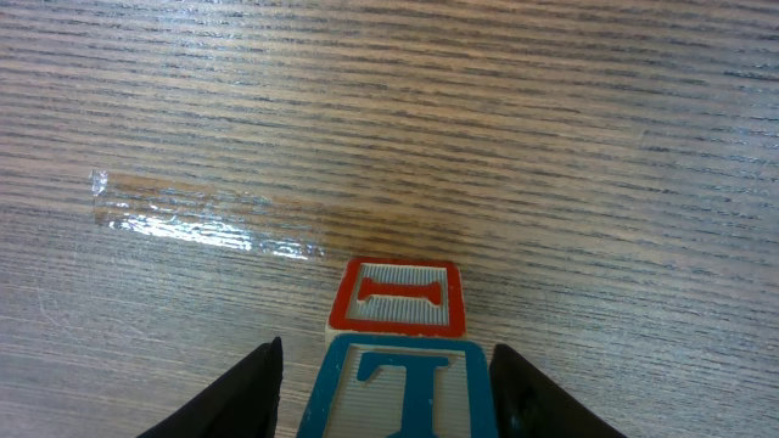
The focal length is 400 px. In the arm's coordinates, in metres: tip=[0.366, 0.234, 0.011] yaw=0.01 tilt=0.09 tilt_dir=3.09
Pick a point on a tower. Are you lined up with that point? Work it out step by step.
Tower: at (397, 343)
Going straight down, the gripper lands at: (392, 306)
Gap right in the image ≈ 0.004 m
Gap up in the image ≈ 0.017 m, after correcting for the viewing angle (in raw pixels, the point is below the landing spot)
Image right, in the arm's axes = (cos(yaw), sin(yaw)) = (cos(0.01), sin(0.01)) = (1.000, 0.010)
Image up, in the arm's axes = (-sin(yaw), cos(yaw)) = (-0.010, 1.000)
Move = gap right × image right + gap up × image up = 0.004 × (1.000, 0.010) + 0.017 × (-0.010, 1.000) = (0.004, 0.017) m
Target = tip + move = (0.366, 0.234) + (0.004, 0.017) = (0.370, 0.251) m
Length of the move = √(0.004² + 0.017²) = 0.017 m
Lined up (within 0.02 m)? 0.017 < 0.02, so yes
